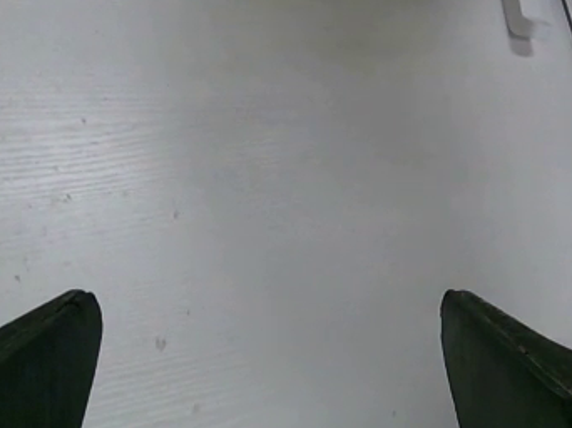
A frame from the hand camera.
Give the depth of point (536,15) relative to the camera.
63.0cm
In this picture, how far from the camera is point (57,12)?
42.8cm
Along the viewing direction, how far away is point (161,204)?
42.8cm
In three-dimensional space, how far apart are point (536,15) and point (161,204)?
42.3cm
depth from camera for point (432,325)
50.5cm
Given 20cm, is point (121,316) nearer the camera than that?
No
